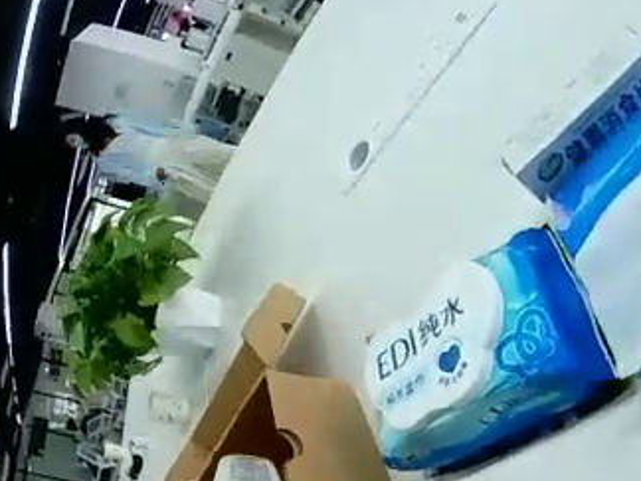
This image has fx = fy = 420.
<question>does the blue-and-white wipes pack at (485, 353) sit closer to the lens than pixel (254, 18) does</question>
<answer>yes</answer>
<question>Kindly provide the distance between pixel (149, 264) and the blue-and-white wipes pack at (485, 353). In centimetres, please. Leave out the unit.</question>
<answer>61.7</answer>
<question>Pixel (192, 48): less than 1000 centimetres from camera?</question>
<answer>yes</answer>
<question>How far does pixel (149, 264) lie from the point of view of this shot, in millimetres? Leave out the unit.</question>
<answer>676</answer>
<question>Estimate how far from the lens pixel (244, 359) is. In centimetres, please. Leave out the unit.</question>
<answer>50.3</answer>
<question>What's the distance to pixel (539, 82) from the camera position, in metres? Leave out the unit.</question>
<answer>0.288</answer>
